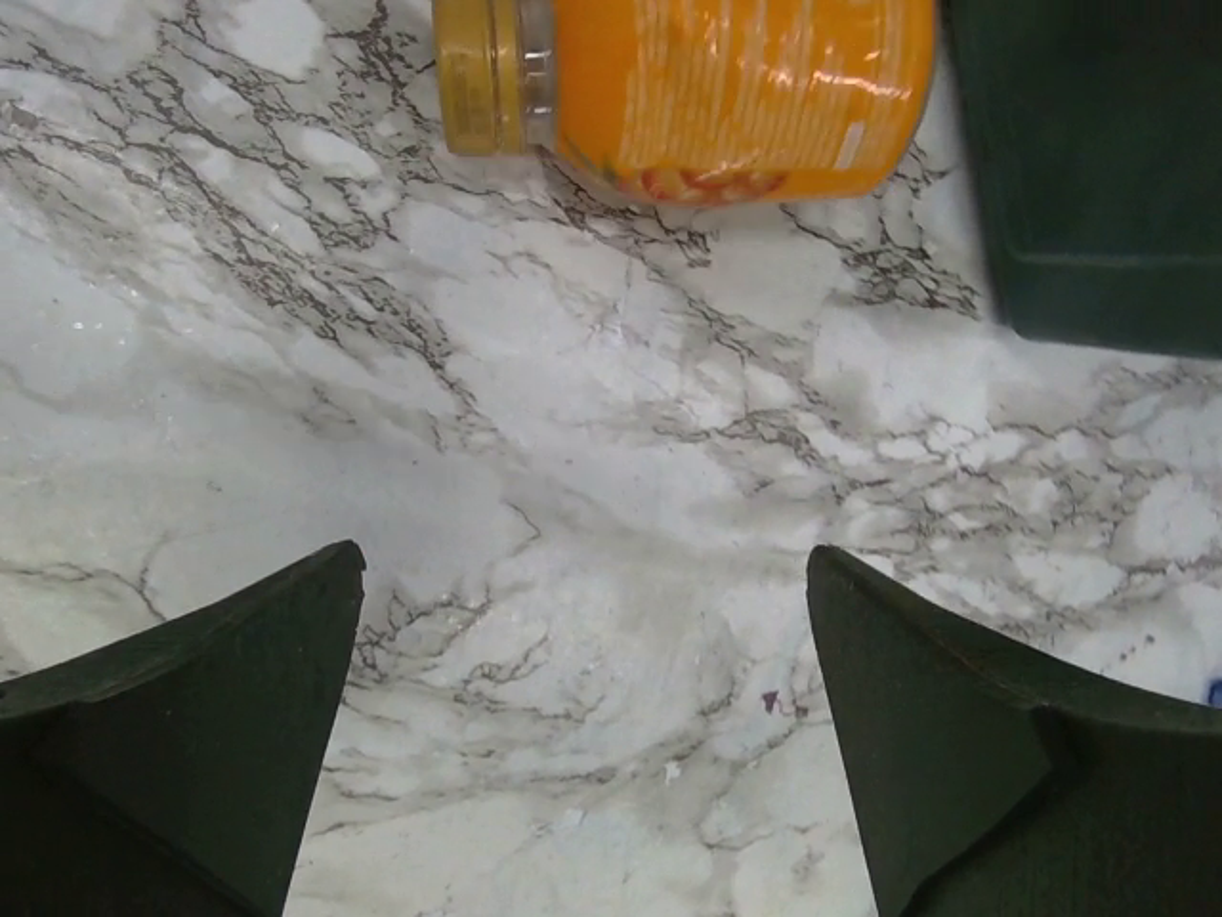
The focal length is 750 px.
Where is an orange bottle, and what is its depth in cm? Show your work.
Pixel: (676, 100)
Endpoints: (442, 102), (923, 102)
Apparent size = 923 - 442 = 481 px
True size ≈ 11.6 cm
Distance = focal length × true size / apparent size = 750 × 11.6 / 481 = 18.1 cm
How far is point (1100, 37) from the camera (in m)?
0.209
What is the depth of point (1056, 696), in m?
0.074
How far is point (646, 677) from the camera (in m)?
0.264
